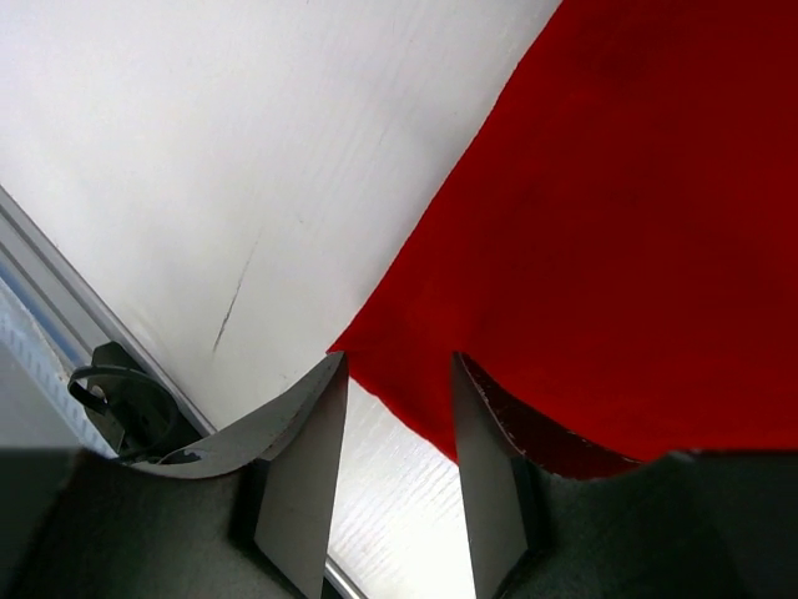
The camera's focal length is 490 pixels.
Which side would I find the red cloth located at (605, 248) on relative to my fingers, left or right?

Right.

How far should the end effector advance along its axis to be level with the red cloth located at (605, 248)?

About 0.2 inches.

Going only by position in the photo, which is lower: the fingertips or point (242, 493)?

Point (242, 493).

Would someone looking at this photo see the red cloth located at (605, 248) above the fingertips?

Yes.

